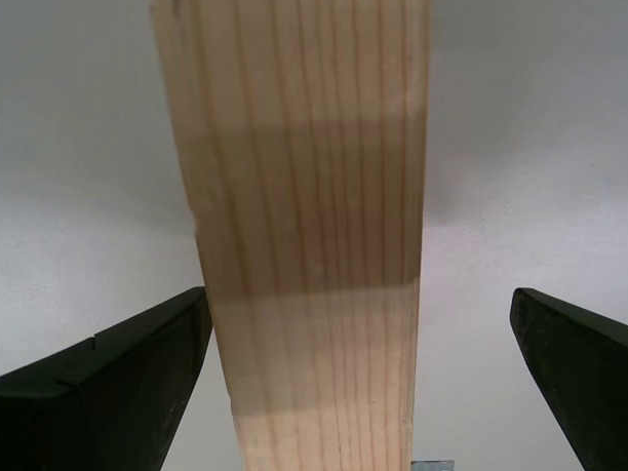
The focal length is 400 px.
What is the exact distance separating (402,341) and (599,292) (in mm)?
111

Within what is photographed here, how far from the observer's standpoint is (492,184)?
0.125m

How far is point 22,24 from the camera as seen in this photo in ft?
0.355

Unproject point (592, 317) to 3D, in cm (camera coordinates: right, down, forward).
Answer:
(5.8, 1.7, 8.3)

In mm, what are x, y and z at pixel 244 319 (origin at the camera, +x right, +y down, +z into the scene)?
(-12, 14, 68)

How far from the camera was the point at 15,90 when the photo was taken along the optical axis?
0.114 m

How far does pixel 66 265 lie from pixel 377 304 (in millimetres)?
115

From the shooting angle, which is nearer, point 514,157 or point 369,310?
point 369,310

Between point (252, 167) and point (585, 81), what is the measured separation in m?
0.109

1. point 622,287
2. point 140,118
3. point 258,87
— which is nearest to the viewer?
point 258,87

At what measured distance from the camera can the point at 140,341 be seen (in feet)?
0.240

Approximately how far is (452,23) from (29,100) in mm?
120

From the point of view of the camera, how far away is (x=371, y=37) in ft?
0.173

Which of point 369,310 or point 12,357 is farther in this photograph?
point 12,357

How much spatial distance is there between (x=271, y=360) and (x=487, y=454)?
0.486 ft

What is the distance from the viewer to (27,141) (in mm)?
120

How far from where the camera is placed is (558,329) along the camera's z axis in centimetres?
8.5

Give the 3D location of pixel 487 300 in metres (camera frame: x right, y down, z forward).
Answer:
(0.062, 0.023, 0.142)

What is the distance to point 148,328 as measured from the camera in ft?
0.256

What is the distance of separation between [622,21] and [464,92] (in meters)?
0.045

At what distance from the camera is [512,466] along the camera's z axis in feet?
0.568

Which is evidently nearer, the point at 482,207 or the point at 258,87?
the point at 258,87

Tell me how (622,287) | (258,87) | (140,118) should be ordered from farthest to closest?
(622,287) > (140,118) > (258,87)
